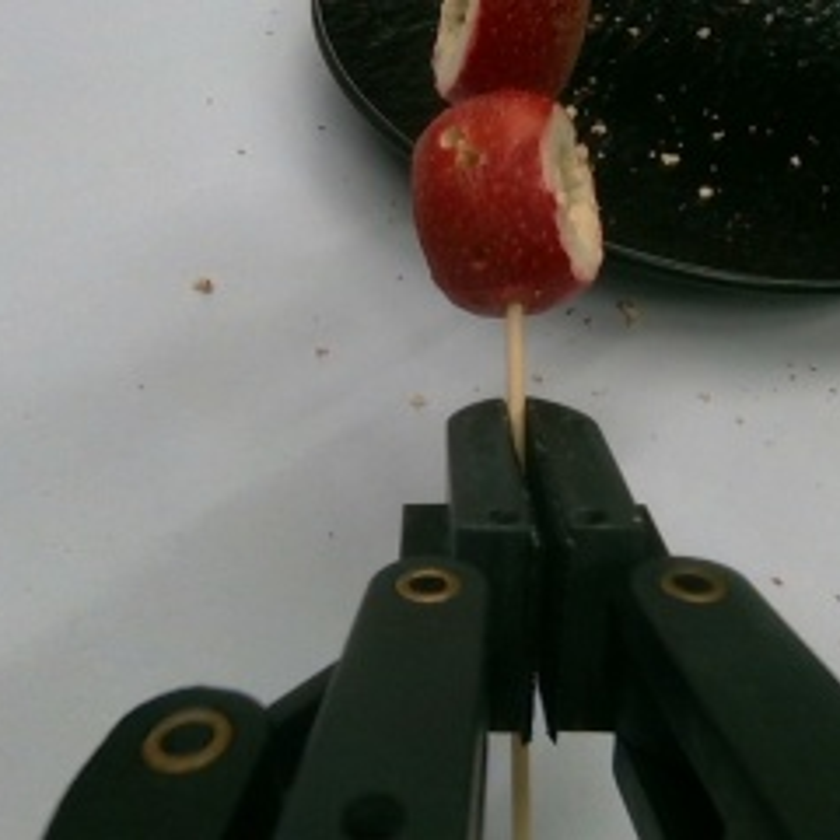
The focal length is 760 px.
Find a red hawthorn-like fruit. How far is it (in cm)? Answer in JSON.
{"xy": [502, 176], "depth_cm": 8.2}
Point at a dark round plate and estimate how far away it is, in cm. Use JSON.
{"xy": [827, 138], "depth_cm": 20.9}
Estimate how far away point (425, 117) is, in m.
0.18
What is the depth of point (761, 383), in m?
0.17
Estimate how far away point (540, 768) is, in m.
0.11
